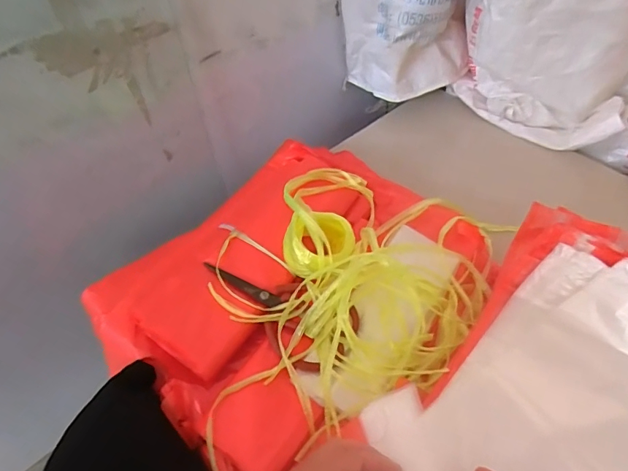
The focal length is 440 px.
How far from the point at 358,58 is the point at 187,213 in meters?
0.435

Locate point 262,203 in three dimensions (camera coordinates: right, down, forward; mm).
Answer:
(-79, -49, 673)

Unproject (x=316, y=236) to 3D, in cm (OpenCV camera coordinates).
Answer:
(0.3, 0.1, 53.1)

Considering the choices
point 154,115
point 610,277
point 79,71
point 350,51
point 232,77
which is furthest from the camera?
point 350,51

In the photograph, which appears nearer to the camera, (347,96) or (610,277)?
(610,277)

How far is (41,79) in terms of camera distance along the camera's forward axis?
19.36 inches

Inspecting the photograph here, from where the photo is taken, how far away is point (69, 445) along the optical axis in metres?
0.436

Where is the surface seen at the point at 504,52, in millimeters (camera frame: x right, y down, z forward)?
(316, -302, 725)

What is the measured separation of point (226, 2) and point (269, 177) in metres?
0.254

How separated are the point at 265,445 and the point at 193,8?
53.9cm

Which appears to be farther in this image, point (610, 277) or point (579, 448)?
point (610, 277)

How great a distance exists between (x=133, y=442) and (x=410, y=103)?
0.728 meters

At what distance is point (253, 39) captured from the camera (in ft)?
2.222

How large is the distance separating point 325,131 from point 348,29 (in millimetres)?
192

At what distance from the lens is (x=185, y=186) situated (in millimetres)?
706

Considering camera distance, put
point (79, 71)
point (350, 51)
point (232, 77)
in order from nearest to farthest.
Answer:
point (79, 71)
point (232, 77)
point (350, 51)

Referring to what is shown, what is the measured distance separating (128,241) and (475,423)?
689 mm

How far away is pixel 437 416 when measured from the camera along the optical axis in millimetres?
401

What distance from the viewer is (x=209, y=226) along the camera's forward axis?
65.0 cm

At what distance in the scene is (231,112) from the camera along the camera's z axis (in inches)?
27.69

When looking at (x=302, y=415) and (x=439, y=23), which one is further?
(x=439, y=23)

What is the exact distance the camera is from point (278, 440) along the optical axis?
1.494 ft

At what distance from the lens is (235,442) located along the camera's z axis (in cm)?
46.6
